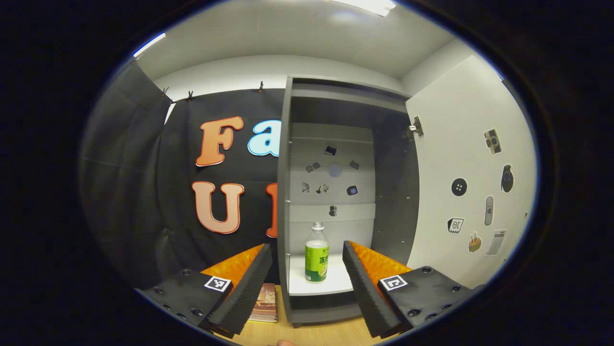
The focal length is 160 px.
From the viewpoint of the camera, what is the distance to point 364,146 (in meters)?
0.63

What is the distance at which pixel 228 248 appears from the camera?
25.92 inches

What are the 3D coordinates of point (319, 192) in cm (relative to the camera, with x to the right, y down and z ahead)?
(5.3, 7.9, 58.2)

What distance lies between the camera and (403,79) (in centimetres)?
133.3

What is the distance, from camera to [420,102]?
293 mm

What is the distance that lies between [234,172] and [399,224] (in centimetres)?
76.0

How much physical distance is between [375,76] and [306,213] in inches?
75.23

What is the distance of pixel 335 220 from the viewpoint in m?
0.56

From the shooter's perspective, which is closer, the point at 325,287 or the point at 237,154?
the point at 325,287

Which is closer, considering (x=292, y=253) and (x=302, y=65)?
(x=292, y=253)

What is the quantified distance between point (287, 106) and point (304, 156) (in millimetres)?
313

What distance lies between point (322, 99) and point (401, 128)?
29.0 centimetres

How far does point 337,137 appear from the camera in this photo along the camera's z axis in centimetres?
62.3

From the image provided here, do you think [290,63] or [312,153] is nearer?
[312,153]

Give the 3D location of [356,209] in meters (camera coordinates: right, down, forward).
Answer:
(0.200, 0.157, 0.570)

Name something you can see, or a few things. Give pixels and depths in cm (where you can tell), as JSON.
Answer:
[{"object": "cabinet", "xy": [286, 202]}, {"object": "bottle", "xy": [317, 253], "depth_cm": 33.1}, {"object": "door", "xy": [472, 178]}]

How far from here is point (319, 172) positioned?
1.950 ft

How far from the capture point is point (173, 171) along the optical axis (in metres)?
0.68
